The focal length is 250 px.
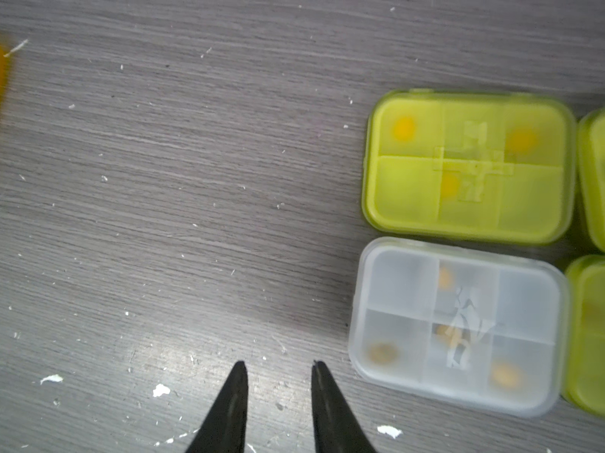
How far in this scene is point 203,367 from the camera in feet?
0.494

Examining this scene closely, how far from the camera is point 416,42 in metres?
0.154

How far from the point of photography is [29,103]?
16.6 cm

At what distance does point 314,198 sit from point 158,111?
11.5 cm

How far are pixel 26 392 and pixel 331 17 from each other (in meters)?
0.299

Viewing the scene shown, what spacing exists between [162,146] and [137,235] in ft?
0.184

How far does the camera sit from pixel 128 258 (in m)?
0.157

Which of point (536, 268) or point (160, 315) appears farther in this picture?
point (160, 315)

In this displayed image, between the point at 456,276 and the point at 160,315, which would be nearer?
the point at 456,276

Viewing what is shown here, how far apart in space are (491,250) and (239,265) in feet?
0.461

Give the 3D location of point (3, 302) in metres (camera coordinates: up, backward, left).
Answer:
(-0.049, -0.160, 0.205)

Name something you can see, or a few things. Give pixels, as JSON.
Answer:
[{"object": "clear pillbox", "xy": [457, 326]}]

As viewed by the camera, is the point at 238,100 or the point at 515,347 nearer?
the point at 515,347

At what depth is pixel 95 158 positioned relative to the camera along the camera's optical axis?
0.162m

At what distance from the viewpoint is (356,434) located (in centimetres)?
6.2

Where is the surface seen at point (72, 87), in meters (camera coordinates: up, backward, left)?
(0.089, -0.165, 0.158)

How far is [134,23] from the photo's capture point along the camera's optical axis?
0.541 feet

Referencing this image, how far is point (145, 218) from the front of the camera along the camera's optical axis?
0.158 meters
